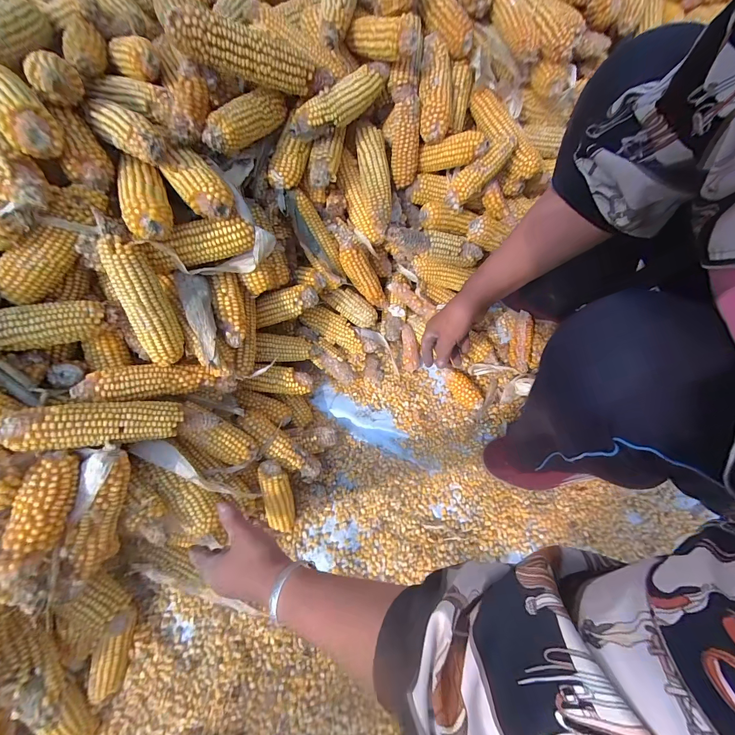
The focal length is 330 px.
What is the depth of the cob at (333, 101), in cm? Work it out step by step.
Edge pixels: (294, 133), (388, 73)
Physical size ≈ 16.5 cm
Size in the image = √((388 − 294)² + (133 − 73)²) = 112 px
Depth = focal length × physical size ÷ size in the image = 330 × 16.5 ÷ 112 = 48.6 cm
